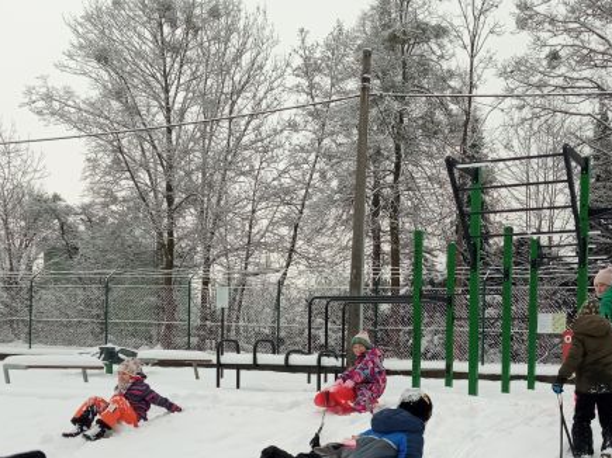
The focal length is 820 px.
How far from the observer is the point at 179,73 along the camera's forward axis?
26.8m

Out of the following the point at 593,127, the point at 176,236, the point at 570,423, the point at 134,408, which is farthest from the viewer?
the point at 176,236

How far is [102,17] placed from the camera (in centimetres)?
2686

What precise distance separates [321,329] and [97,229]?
1353cm

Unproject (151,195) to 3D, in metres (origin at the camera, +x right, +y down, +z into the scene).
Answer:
(-4.83, -1.03, 26.64)

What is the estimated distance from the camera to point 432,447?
7.77m

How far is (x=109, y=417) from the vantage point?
10.1 meters

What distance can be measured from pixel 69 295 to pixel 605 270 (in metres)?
18.8

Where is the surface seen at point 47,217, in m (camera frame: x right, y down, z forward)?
(-11.18, -0.50, 37.32)

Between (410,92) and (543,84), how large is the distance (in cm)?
403

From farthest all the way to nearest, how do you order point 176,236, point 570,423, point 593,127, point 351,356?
point 176,236 > point 593,127 > point 351,356 > point 570,423

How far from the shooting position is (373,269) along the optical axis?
955 inches

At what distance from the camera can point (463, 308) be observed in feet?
68.8

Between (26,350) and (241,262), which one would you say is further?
(241,262)

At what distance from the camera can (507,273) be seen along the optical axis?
10.6 m

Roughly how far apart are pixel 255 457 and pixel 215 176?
18351 millimetres

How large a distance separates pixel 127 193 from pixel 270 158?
15.4ft

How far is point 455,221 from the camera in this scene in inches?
917

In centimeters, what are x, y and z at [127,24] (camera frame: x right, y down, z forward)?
(-556, -642, 2678)

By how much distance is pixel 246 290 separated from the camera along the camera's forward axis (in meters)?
21.8

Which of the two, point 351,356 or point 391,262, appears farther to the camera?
point 391,262

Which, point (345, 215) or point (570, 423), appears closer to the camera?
point (570, 423)

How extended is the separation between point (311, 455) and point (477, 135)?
61.4ft
